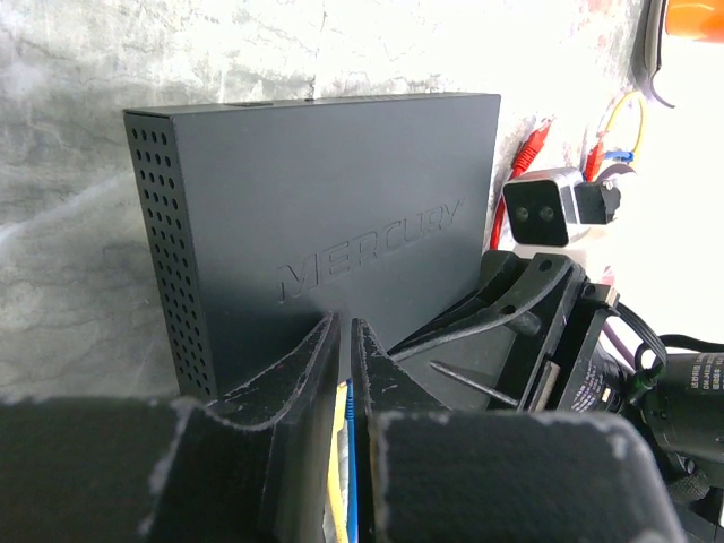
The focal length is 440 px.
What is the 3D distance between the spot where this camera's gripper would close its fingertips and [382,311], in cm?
3.0

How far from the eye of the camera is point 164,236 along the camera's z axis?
0.113 m

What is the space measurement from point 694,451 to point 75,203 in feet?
0.956

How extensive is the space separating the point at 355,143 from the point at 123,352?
92mm

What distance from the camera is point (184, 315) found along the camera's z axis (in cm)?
11.8

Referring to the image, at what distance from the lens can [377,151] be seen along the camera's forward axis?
5.75 inches

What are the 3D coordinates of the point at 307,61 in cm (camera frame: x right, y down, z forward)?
(-1.8, -7.0, 14.6)

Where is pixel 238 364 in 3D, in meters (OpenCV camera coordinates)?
(-0.034, 0.025, 0.124)

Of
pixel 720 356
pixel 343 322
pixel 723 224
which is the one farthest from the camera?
pixel 723 224

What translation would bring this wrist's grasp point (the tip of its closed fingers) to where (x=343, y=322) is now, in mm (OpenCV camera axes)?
(0, 0, 8)

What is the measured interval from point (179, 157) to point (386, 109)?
7.4 cm

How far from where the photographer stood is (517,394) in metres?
0.211

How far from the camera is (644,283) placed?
63.6 centimetres

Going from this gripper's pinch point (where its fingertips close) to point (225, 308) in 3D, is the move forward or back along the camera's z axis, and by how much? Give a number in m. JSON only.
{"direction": "back", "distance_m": 0.034}

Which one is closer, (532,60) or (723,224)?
(532,60)

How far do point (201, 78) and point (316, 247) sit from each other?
57 mm

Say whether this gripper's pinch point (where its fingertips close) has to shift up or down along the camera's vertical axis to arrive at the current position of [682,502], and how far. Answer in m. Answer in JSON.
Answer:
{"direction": "down", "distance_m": 0.114}

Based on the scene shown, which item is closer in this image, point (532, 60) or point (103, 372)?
point (103, 372)

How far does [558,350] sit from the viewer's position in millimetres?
223

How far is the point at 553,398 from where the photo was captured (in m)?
0.213

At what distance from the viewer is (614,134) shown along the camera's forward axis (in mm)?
480

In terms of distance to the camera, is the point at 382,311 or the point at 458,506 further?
the point at 382,311

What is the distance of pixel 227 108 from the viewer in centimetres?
10.8

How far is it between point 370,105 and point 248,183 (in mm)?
51

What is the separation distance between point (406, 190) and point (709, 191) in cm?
62.1

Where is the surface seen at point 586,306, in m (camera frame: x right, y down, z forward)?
(0.113, 0.016, 0.221)

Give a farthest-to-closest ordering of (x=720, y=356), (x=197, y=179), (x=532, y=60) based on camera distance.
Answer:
(x=532, y=60) → (x=720, y=356) → (x=197, y=179)
